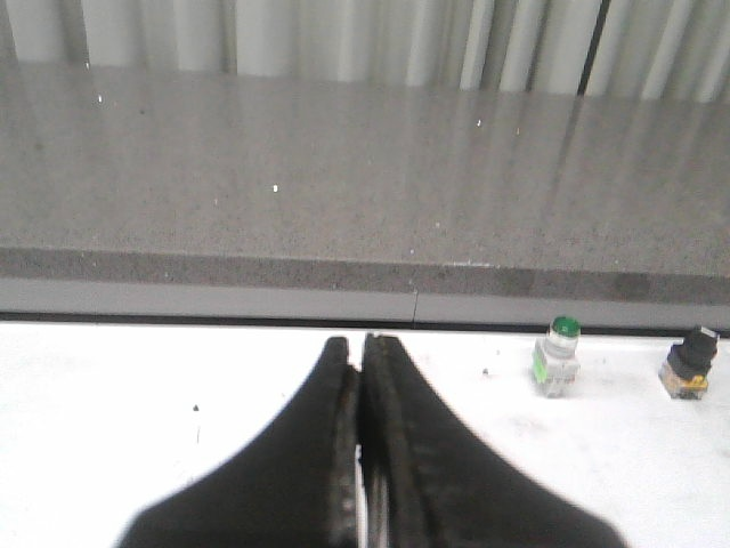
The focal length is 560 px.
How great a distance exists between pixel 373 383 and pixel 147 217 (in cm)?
54.9

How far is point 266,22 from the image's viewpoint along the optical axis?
1.028 metres

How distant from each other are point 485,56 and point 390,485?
43.72 inches

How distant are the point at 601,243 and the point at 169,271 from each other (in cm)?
45.5

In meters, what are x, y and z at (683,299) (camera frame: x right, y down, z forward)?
(0.333, 0.053, 0.590)

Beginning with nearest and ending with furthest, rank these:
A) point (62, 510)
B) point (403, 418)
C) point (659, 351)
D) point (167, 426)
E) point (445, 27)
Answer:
point (403, 418)
point (62, 510)
point (167, 426)
point (659, 351)
point (445, 27)

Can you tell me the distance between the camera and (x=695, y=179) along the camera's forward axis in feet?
2.551

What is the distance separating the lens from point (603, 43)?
1076 millimetres

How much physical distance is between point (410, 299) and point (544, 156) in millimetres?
362

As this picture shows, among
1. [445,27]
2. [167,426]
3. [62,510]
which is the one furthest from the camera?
[445,27]

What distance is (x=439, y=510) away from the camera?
2.42 inches

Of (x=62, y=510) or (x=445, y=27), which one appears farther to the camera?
(x=445, y=27)

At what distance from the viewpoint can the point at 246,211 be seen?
0.623m

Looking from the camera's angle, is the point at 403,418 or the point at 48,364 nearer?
the point at 403,418

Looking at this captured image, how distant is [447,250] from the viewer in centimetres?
58.1

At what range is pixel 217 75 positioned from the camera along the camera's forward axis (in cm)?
106.0

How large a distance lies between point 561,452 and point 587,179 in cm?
39.8

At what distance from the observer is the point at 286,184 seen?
2.251 feet

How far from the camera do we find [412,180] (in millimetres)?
719

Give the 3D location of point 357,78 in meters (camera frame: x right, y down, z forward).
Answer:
(-0.016, -0.333, 1.097)

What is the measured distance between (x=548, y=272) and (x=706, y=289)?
170 millimetres

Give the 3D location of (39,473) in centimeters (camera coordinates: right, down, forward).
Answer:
(-25.8, 17.7, 44.5)
